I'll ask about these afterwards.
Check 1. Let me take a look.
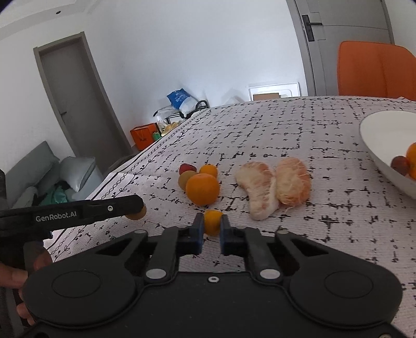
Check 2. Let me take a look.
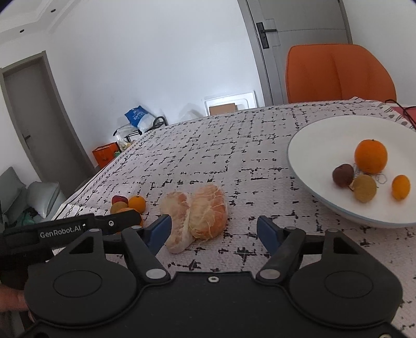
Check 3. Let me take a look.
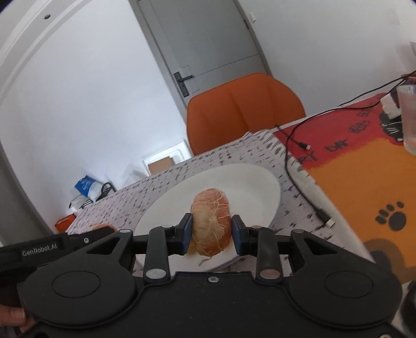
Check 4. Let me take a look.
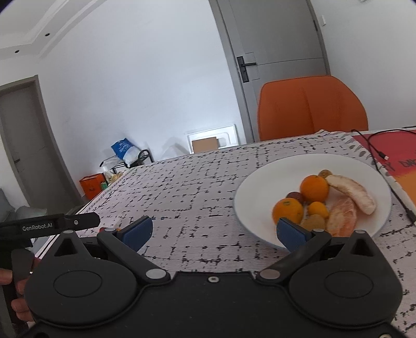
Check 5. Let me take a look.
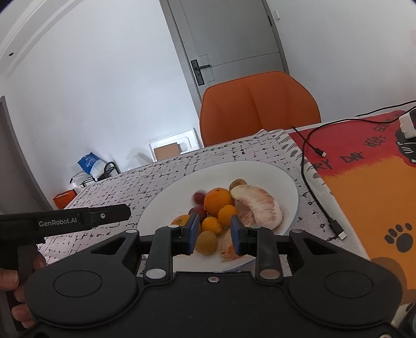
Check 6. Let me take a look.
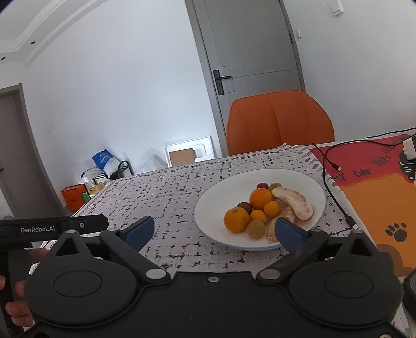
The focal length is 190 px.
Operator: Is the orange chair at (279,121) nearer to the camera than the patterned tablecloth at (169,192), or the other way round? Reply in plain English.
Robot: The patterned tablecloth is the nearer one.
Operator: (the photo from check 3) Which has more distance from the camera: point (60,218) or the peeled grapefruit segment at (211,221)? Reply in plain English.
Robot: Point (60,218) is the more distant one.
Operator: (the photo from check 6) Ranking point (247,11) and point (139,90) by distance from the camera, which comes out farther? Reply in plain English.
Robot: Point (139,90) is more distant.
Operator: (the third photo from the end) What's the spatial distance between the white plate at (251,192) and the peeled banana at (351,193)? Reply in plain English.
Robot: Close to 5.3 inches.
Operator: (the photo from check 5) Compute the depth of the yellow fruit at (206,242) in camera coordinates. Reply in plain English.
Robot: It's roughly 7.8 inches from the lens.
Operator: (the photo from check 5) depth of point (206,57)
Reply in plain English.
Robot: I'd say 56.3 inches.
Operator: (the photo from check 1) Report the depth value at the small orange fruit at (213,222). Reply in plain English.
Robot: Close to 4.8 inches.
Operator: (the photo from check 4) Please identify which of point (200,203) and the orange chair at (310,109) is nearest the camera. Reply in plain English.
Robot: It's point (200,203).
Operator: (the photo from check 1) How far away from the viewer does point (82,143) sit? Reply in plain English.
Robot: Maybe 82.1 inches.
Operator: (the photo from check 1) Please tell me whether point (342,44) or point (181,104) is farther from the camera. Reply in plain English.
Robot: Point (181,104) is deeper.
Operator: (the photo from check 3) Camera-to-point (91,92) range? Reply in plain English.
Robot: 58.9 inches or so.
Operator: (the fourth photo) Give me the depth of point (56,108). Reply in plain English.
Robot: I'd estimate 77.0 inches.
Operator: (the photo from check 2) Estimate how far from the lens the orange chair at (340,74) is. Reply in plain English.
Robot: That's 21.8 inches.
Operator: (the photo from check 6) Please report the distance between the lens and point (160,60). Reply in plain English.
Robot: Its depth is about 60.8 inches.
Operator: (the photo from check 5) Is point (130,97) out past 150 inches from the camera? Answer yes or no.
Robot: No.
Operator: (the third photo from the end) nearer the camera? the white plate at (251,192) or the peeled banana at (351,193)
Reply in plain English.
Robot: Pretty sure it's the peeled banana.
